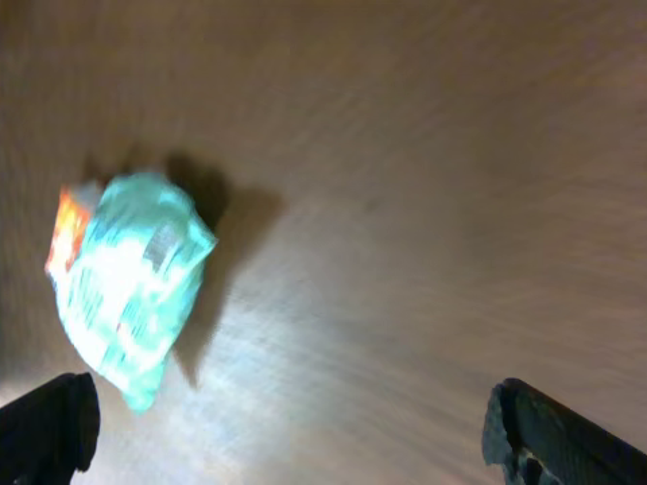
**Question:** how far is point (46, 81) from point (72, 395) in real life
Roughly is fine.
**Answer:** About 30 centimetres

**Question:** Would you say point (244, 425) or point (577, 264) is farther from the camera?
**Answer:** Point (244, 425)

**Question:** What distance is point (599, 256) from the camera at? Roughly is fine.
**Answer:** About 13 centimetres

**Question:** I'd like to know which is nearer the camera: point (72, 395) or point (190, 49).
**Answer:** Point (72, 395)

